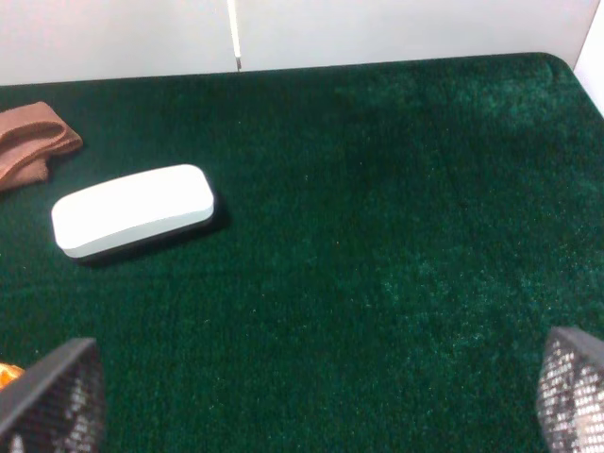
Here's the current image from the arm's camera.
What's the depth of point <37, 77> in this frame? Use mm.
682 mm

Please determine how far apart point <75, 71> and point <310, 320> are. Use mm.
444 mm

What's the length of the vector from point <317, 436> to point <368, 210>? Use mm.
209 mm

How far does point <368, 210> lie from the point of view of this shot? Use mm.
516 mm

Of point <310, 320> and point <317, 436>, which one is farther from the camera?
point <310, 320>

